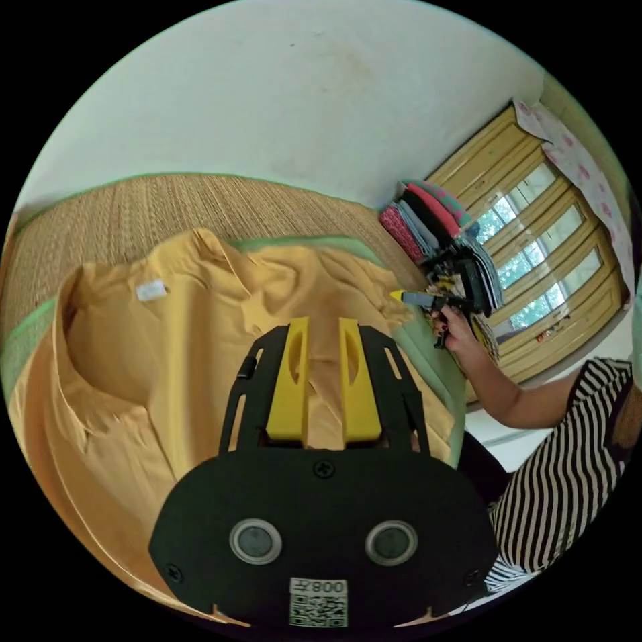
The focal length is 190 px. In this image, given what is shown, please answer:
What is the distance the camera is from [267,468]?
4.4 centimetres

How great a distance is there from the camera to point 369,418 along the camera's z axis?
0.065 m

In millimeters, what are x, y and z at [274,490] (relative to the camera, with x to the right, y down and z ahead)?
(-13, 47, 39)

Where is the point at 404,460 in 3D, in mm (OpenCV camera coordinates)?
(26, 43, 45)

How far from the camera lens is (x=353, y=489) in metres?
0.039

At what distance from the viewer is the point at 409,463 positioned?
0.144ft

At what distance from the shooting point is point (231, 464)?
4.4 cm

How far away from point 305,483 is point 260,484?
0.013m

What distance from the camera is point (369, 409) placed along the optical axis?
0.223ft

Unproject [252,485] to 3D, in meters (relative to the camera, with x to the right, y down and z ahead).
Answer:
(-0.020, 0.047, 0.039)

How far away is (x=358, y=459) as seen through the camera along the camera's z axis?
47mm

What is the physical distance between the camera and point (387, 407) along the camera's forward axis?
68 millimetres

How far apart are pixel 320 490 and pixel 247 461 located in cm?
2.4

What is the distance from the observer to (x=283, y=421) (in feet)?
0.211
